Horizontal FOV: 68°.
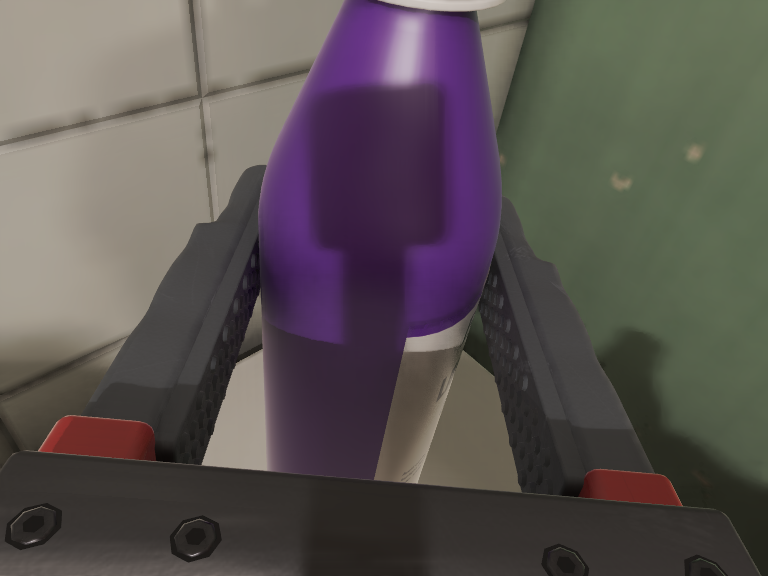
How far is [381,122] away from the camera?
9.7 centimetres

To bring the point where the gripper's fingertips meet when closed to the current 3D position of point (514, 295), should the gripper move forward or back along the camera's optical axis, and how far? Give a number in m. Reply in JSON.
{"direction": "back", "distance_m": 0.047}

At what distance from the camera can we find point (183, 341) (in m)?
0.09

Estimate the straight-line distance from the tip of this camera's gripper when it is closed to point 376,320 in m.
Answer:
0.06

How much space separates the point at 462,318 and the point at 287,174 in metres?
0.05

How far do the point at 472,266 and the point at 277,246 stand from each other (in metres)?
0.04

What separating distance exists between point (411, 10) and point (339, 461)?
108mm

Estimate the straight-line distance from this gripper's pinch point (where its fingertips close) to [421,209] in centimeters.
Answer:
6.7

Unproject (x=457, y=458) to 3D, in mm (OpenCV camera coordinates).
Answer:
(51, 119, 396)

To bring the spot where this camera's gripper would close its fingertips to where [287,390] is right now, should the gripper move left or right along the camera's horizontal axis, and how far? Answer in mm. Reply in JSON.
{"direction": "left", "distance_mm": 21}

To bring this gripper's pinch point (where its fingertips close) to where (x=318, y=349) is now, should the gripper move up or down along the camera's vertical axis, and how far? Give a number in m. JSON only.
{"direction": "down", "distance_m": 0.037}

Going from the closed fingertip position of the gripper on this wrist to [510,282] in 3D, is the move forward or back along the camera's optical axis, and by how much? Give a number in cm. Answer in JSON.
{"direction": "back", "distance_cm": 4.3}

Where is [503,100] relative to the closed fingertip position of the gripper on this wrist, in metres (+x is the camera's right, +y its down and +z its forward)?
(0.110, -0.146, 0.350)

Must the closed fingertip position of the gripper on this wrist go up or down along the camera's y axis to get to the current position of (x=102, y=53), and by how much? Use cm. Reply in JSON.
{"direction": "up", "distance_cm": 8.2}

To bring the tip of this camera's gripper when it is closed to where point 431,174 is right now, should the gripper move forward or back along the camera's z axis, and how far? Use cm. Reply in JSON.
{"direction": "back", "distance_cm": 6.7}

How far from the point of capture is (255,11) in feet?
0.98

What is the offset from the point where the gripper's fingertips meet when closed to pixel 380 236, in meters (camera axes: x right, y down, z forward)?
(0.001, 0.015, -0.065)

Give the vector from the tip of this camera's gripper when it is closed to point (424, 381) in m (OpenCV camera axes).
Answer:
(0.011, 0.045, -0.038)

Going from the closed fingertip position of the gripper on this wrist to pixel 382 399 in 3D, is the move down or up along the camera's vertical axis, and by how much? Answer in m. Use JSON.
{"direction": "down", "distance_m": 0.049}

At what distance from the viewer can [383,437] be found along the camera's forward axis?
141 mm
